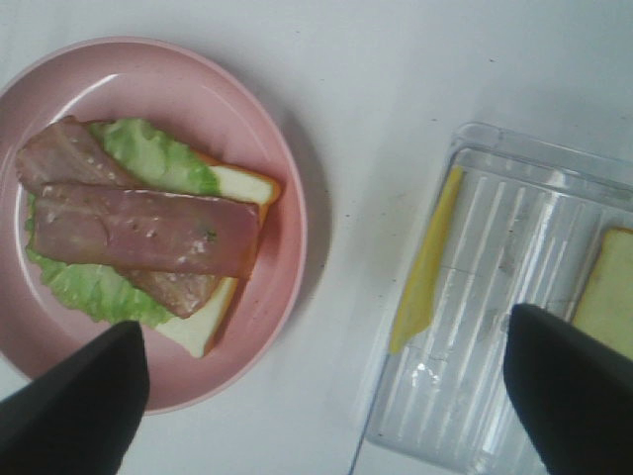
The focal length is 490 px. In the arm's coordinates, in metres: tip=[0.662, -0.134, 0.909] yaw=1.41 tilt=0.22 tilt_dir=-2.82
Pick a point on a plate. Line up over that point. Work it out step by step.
Plate: at (104, 78)
Spot straight below the gripper: (339, 221)
Offset right in the picture ~ -0.139 m
Offset up in the picture ~ 0.080 m
Picture right, in the arm's axes = (cos(yaw), sin(yaw)) = (cos(1.41), sin(1.41)) = (0.160, 0.987)
Picture up, in the arm's axes = (-sin(yaw), cos(yaw)) = (-0.987, 0.160)
Move = offset right * picture right + offset up * picture up = -0.139 * (0.160, 0.987) + 0.080 * (-0.987, 0.160) = (-0.101, -0.124) m
New position = tip + move = (0.662, -0.134) + (-0.101, -0.124) = (0.561, -0.258) m
Length of the move = sqrt((-0.101)**2 + (-0.124)**2) = 0.160 m
Lined up to begin with (within 0.02 m)? 0.160 >= 0.02, so no
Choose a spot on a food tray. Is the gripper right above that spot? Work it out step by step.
Food tray: at (537, 203)
Spot straight below the gripper: (339, 221)
Offset right in the picture ~ 0.110 m
Offset up in the picture ~ 0.014 m
Picture right, in the arm's axes = (cos(yaw), sin(yaw)) = (cos(1.41), sin(1.41)) = (0.160, 0.987)
Picture up, in the arm's axes = (-sin(yaw), cos(yaw)) = (-0.987, 0.160)
Move = offset right * picture right + offset up * picture up = 0.110 * (0.160, 0.987) + 0.014 * (-0.987, 0.160) = (0.004, 0.111) m
New position = tip + move = (0.662, -0.134) + (0.004, 0.111) = (0.666, -0.023) m
Length of the move = sqrt(0.004**2 + 0.111**2) = 0.111 m
Lined up (within 0.02 m)? 0.111 >= 0.02, so no
